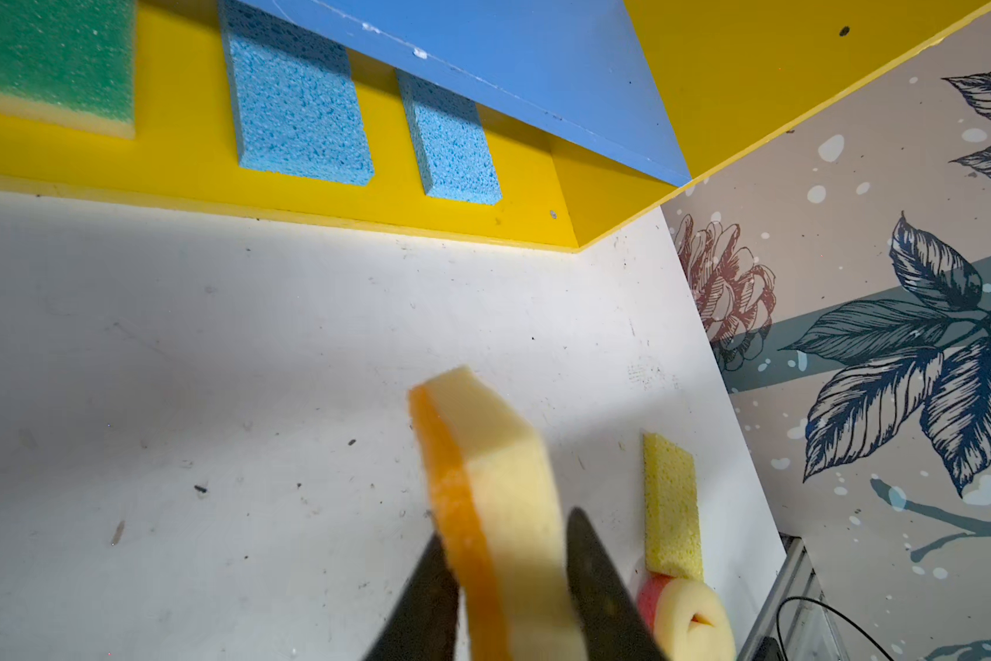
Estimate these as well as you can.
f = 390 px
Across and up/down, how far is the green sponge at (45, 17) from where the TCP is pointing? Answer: Left: 8.1 inches and up: 4.5 inches
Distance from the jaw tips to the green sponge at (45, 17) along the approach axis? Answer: About 5.9 inches
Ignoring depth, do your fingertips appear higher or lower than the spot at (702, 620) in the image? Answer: Higher
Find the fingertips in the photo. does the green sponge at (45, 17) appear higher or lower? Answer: Higher
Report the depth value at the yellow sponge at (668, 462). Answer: About 16.3 inches
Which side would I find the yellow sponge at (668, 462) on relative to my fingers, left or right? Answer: Right
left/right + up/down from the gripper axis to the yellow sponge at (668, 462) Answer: Right: 6.6 inches and down: 9.4 inches
